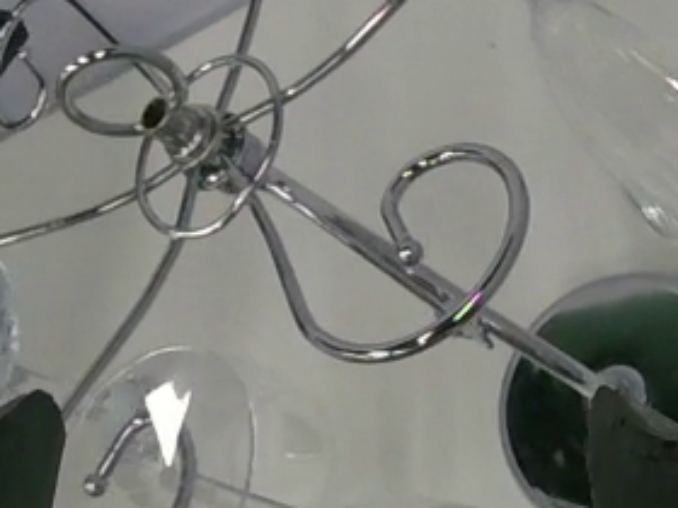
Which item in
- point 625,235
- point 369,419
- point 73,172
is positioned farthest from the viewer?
point 73,172

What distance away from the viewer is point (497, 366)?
22.20 inches

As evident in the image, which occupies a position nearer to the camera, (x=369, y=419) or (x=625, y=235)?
(x=625, y=235)

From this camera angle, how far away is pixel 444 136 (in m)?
0.659

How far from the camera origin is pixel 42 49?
974 mm

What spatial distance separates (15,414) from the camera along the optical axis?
129 millimetres

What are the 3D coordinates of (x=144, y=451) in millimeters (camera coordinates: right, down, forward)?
(-47, 47, 225)

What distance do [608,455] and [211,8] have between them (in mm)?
842

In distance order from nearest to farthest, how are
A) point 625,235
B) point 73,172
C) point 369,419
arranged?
1. point 625,235
2. point 369,419
3. point 73,172

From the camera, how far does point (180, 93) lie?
257 mm

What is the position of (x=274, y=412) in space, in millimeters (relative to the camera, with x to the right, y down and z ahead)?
(-45, 111, 659)

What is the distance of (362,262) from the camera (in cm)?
66.0

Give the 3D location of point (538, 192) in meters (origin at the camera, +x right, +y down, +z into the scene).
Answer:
(0.124, -0.038, 0.593)

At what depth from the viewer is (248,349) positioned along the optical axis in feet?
2.287

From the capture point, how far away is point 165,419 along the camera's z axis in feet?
0.730

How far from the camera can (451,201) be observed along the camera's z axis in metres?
0.633

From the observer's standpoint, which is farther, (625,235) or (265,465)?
(265,465)

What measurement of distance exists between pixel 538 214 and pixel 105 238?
43.7cm

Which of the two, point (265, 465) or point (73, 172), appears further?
point (73, 172)

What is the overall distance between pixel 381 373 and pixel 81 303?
351mm

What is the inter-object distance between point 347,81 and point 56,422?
620 millimetres

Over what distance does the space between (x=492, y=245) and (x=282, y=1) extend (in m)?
0.354

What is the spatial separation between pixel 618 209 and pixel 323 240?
22.4 centimetres
